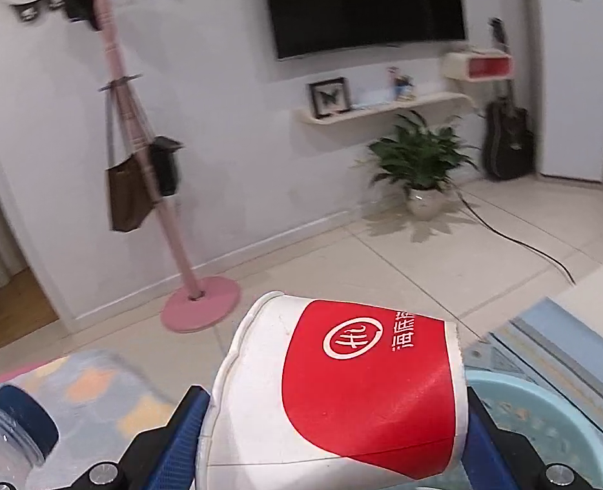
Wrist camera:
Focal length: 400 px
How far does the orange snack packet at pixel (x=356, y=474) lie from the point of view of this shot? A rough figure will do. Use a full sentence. This image doesn't seem to have an orange snack packet in it.
How much distance separates the camera from the crushed red-and-white paper cup at pixel (x=342, y=400)? A rough figure will do. Use a full sentence. Judging by eye, the crushed red-and-white paper cup at pixel (x=342, y=400) is 10 cm from the camera.
What distance is the surface at (x=463, y=24) from the camera at? A rough figure will do. Use a full sentence. The surface at (x=463, y=24) has a depth from the camera of 175 cm.
Find the pale blue basket and give the pixel. (x=581, y=445)
